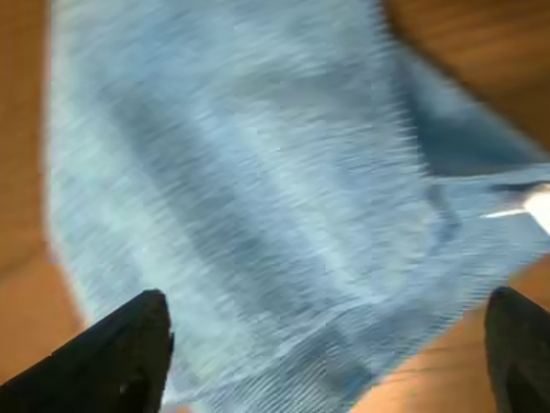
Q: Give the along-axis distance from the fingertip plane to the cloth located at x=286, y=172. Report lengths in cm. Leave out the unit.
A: 9.8
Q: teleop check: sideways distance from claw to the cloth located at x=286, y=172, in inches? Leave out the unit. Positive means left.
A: 0.6
